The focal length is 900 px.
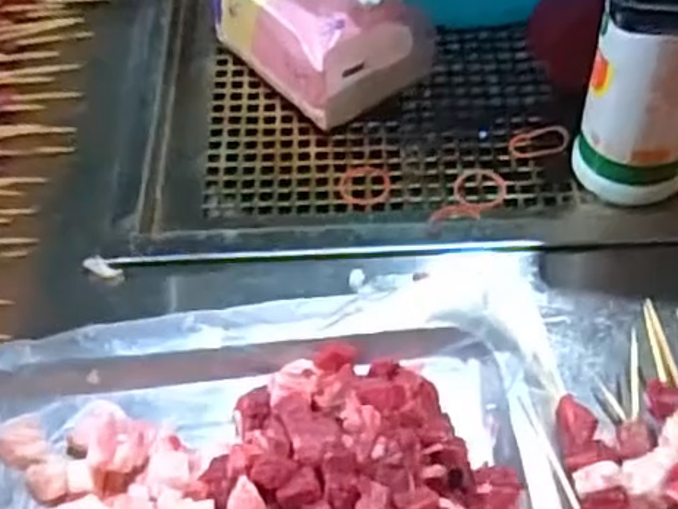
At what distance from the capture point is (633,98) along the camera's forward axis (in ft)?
1.53

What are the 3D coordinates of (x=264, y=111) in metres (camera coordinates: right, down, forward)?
(-0.047, -0.089, 0.581)

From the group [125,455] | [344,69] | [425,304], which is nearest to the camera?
[125,455]

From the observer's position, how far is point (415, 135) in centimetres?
56.3

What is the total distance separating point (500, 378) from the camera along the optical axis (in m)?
0.42

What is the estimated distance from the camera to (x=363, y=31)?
0.54m

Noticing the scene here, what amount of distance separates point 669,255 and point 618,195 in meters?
0.06

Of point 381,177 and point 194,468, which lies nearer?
point 194,468

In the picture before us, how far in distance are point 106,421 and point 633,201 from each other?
31.3 centimetres

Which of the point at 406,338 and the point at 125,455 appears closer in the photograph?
the point at 125,455

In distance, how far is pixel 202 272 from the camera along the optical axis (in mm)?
485

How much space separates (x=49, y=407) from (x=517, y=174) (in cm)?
29.6

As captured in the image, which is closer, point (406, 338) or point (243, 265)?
point (406, 338)

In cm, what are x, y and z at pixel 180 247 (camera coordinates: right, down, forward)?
(-8.6, -0.3, 49.2)

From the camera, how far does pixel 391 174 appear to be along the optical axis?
54.4cm

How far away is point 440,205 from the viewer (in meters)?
0.52

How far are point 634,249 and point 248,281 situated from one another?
20.8cm

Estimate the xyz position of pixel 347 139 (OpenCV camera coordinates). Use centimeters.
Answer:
(0.6, -7.0, 56.3)

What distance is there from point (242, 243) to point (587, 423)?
8.33 inches

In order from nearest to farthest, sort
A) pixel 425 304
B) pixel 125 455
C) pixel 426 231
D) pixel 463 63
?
pixel 125 455
pixel 425 304
pixel 426 231
pixel 463 63

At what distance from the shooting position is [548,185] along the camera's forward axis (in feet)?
1.75

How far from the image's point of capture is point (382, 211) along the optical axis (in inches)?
20.69

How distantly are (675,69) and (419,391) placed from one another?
0.20 m
